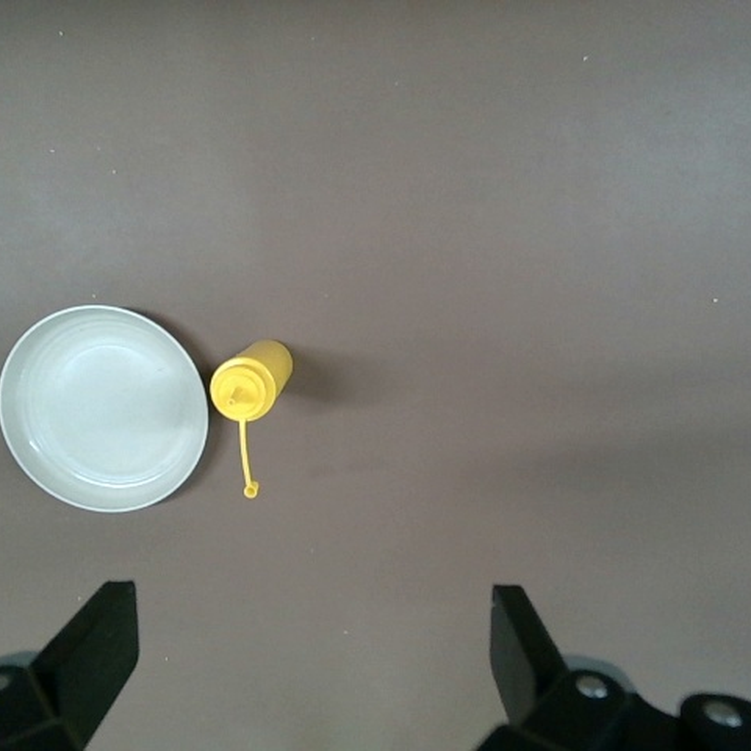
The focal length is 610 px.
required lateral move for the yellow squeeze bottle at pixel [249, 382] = Left.
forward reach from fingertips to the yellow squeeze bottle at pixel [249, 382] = 10 inches.
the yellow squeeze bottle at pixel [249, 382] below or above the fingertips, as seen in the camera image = Above.
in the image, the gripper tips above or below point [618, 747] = Above.
